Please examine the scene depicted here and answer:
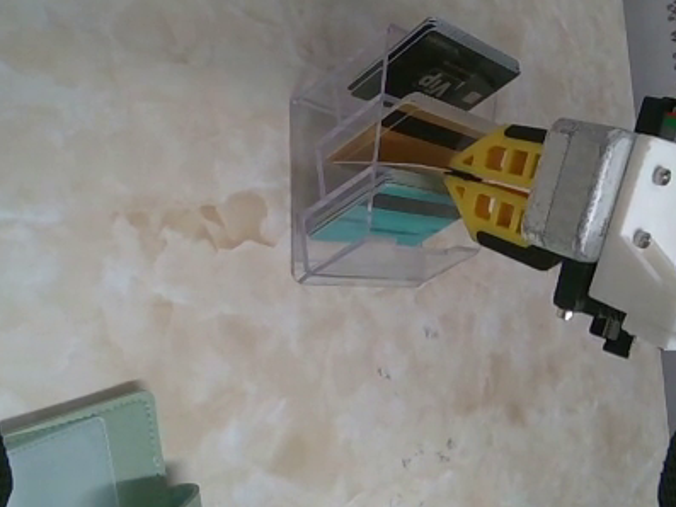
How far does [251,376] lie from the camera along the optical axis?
309 mm

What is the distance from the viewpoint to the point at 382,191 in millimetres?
310

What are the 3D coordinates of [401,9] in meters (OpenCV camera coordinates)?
(0.041, -0.158, 0.424)

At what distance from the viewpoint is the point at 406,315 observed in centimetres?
40.1

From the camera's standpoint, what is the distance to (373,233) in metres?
0.347

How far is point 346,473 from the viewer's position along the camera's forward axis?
0.351 metres

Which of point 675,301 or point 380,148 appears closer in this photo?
point 675,301

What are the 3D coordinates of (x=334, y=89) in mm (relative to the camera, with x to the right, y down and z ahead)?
(-2, -90, 364)

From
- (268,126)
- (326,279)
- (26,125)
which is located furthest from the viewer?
(326,279)

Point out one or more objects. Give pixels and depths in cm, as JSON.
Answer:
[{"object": "box", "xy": [326, 252], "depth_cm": 35.1}]

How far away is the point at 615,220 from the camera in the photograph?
203mm

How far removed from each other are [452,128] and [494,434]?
0.774 ft

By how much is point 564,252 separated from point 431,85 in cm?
15.2

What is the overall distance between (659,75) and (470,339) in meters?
0.506

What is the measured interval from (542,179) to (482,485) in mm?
286

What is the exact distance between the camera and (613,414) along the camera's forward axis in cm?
62.2

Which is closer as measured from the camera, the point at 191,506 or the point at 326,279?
the point at 191,506

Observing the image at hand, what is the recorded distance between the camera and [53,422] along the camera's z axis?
23.4 centimetres
